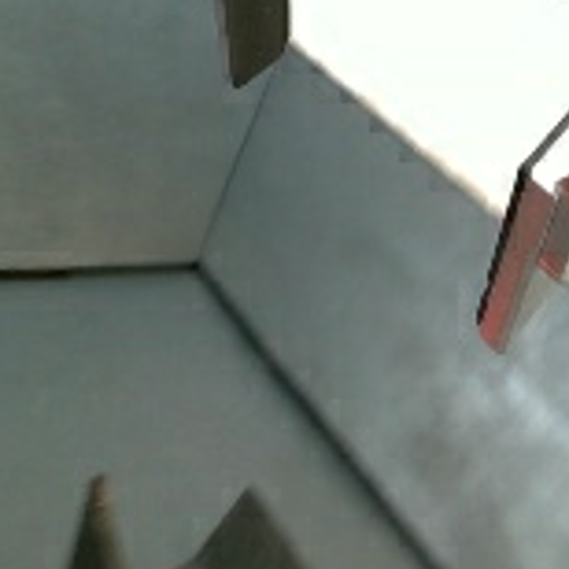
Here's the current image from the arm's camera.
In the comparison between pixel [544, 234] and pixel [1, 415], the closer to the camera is pixel [544, 234].
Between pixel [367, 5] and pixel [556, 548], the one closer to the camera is pixel [556, 548].
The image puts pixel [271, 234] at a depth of twenty inches.
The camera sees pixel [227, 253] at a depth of twenty inches.
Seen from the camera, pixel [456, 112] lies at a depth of twenty-three inches.
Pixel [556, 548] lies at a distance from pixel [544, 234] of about thirteen inches.
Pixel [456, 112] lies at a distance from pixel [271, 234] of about nine inches.
